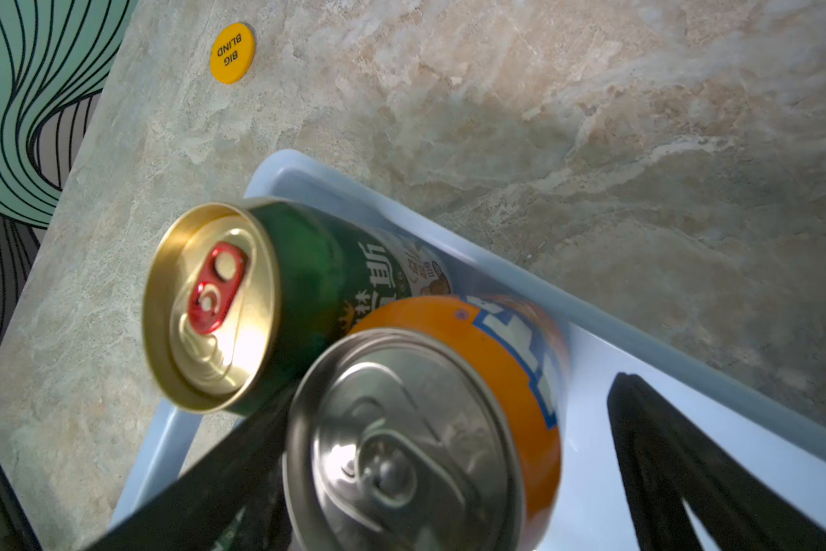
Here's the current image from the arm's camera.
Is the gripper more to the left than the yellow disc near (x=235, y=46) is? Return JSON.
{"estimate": false}
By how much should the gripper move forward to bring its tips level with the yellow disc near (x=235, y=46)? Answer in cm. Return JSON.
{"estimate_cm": 27.3}
